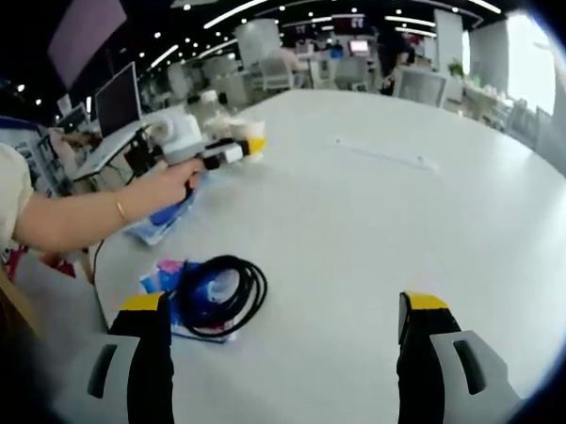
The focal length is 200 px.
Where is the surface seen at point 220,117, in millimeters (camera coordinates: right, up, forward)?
(-126, 191, 361)

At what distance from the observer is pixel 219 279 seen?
0.719 feet

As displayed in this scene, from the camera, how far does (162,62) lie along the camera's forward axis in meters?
3.312

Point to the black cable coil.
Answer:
[217,294]

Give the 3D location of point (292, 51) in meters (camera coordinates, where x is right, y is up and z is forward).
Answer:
(0.149, 2.492, 2.353)

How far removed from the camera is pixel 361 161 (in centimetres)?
36.3

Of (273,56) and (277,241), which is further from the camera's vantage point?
(273,56)

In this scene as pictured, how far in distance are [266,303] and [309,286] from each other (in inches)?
2.02

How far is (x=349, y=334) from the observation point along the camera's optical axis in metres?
0.162

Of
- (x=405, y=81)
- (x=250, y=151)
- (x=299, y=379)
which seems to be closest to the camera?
(x=299, y=379)

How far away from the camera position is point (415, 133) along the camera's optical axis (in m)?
0.427

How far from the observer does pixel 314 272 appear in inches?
8.70

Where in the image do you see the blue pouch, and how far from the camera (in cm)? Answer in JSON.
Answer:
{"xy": [166, 219], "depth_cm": 31.7}

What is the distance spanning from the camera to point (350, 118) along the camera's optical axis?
1.734ft

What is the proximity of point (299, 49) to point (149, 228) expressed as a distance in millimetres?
3395

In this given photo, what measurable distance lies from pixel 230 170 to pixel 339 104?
1.665ft

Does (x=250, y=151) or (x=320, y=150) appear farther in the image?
(x=320, y=150)

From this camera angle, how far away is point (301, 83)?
8.588ft

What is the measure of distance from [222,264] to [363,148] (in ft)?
1.196
